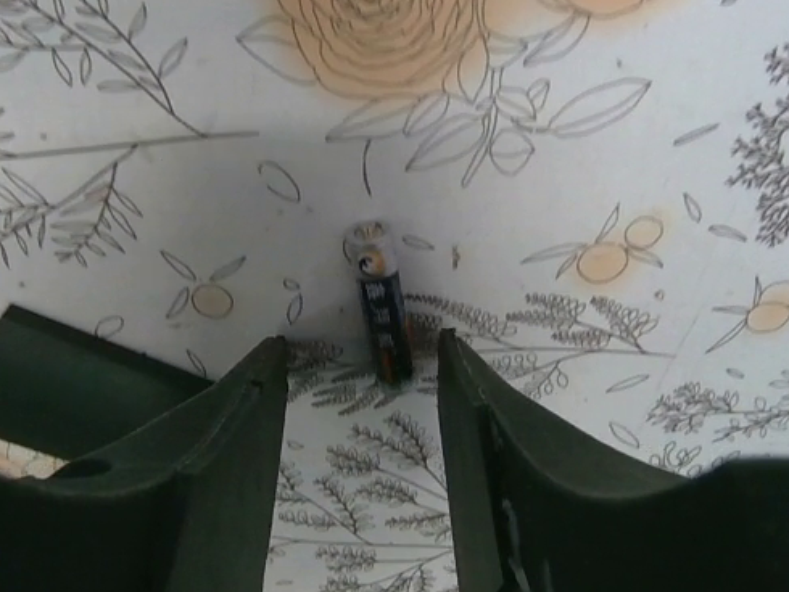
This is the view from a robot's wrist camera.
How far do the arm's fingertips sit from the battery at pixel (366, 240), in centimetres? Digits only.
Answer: 2.9
